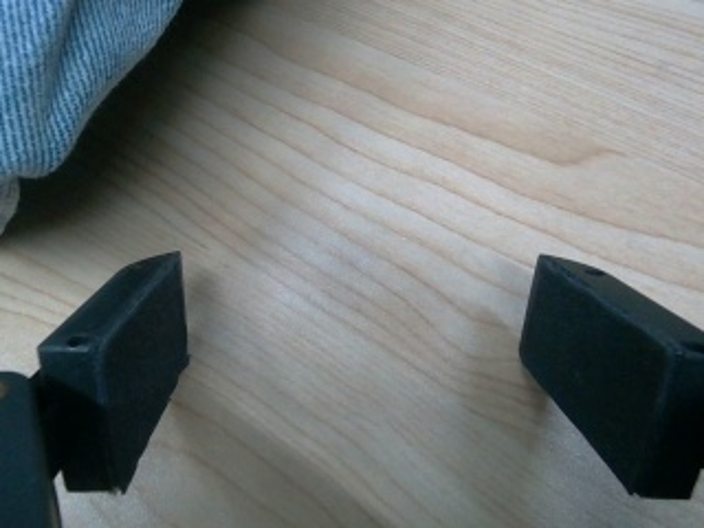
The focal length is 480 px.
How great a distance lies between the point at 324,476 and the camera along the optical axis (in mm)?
92

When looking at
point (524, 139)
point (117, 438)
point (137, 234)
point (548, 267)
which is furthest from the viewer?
point (524, 139)

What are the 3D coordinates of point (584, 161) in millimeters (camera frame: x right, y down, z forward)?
(62, -28, 135)

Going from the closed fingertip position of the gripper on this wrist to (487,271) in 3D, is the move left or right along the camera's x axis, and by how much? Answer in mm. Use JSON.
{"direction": "right", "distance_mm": 33}

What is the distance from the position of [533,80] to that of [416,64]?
0.115 feet

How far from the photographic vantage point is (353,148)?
5.18 inches

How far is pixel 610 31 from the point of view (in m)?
0.16

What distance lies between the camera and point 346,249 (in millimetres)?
116

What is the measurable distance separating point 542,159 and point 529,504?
0.09 meters

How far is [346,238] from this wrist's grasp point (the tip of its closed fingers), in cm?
1.4

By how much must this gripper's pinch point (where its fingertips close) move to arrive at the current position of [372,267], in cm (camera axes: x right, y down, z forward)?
(0.7, -0.6, 0.2)

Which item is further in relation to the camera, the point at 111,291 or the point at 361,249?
the point at 361,249

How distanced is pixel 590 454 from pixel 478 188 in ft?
0.22

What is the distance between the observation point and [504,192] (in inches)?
5.03

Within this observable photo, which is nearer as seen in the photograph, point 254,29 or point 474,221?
point 474,221

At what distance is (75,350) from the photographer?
5.8 cm

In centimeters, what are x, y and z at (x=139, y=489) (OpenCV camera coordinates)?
(-4.1, 4.3, 8.8)

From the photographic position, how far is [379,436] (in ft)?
0.32

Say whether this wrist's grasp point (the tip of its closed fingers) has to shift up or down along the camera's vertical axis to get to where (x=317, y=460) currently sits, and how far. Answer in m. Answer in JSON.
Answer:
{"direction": "down", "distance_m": 0.032}

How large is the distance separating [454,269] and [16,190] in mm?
97

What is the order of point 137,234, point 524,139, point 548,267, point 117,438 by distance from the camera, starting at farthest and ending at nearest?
point 524,139 → point 137,234 → point 548,267 → point 117,438

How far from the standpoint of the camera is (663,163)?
136 millimetres

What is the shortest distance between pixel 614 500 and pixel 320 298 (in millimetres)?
69

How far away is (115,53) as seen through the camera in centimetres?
8.6

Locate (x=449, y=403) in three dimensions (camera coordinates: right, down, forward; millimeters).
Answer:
(20, 29, 101)

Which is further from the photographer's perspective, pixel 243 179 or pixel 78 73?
pixel 243 179

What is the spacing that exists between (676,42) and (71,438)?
0.20 meters
